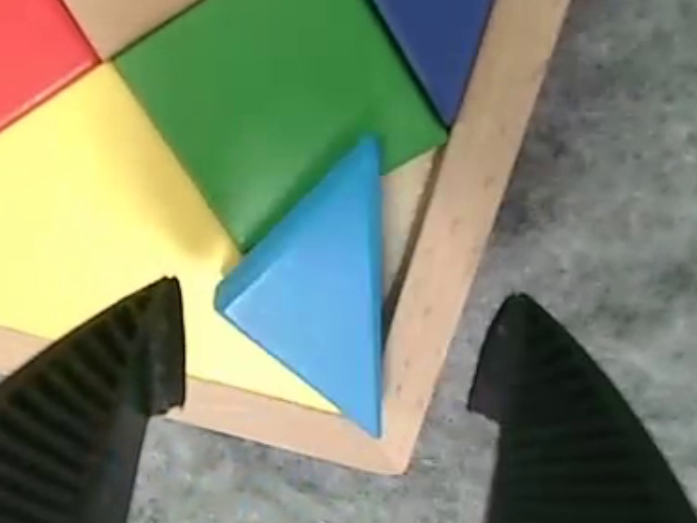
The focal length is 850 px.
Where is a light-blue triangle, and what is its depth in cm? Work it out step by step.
Pixel: (320, 290)
Edges: (219, 285), (382, 285)
Size in pixels = 382 - 219 = 163 px
Physical size ~ 2.7 cm
Depth = focal length * physical size / size in pixels = 850 * 2.7 / 163 = 14.1 cm
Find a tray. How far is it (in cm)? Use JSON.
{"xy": [497, 155], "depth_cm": 13.2}
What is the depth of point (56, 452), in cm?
9.4
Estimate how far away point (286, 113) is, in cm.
13.7
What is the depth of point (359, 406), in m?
0.15
